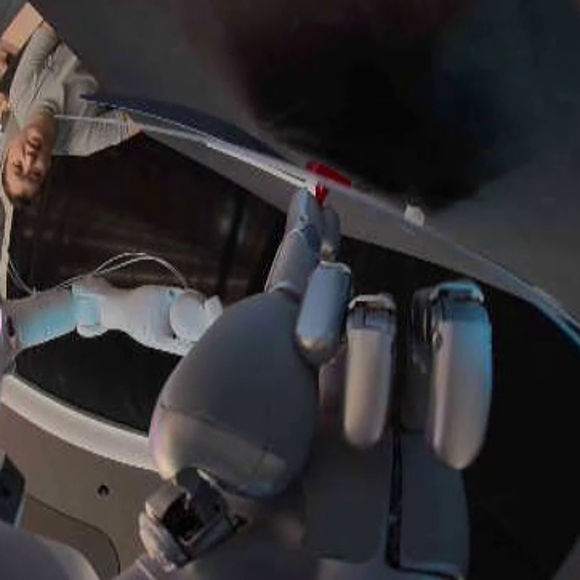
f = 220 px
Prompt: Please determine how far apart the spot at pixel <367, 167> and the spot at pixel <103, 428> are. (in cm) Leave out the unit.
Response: 207.5

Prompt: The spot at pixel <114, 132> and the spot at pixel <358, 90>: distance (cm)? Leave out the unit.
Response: 94.9

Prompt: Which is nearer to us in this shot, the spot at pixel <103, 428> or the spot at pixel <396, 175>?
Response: spot at pixel <396, 175>

